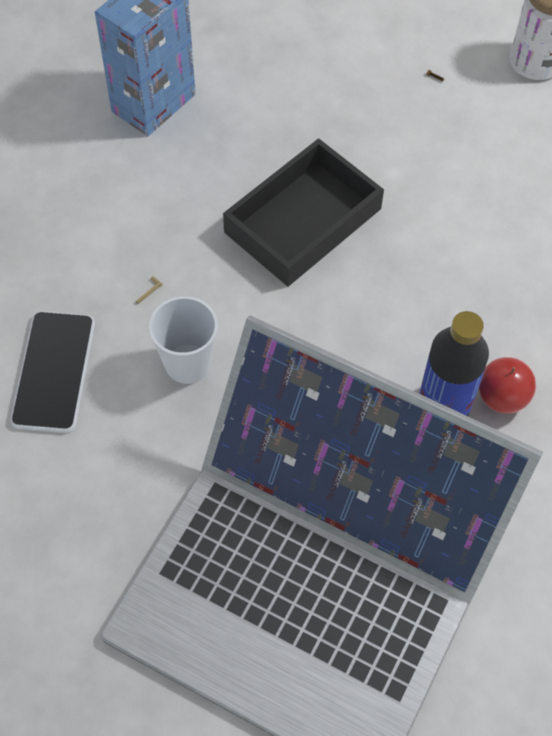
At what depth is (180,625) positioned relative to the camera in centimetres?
112.6

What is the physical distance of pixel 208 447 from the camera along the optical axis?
1.19 meters

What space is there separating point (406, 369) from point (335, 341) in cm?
8.5

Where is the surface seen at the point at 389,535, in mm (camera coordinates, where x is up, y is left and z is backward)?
(-164, -111, -1145)

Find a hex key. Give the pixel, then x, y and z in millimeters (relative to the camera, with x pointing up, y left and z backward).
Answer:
[150,290], at (87, 142, -1318)

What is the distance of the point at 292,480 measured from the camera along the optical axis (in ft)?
3.82

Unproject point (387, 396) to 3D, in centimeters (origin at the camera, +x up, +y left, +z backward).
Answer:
(-2.6, -10.3, -108.4)

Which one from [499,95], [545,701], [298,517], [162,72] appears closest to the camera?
[545,701]

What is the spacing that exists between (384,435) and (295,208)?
38.0 cm

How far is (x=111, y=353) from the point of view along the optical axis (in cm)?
128.4

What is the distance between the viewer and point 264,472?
1.18 m

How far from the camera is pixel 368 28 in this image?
1520 millimetres

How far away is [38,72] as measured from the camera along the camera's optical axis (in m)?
1.48

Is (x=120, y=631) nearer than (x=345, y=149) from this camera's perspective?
Yes

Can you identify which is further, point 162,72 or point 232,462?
point 162,72

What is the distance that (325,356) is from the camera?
1.09 m

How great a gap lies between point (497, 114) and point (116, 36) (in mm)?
480

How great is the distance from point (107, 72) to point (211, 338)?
39.2 centimetres

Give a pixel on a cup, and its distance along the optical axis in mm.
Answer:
(185, 335), 1271 mm
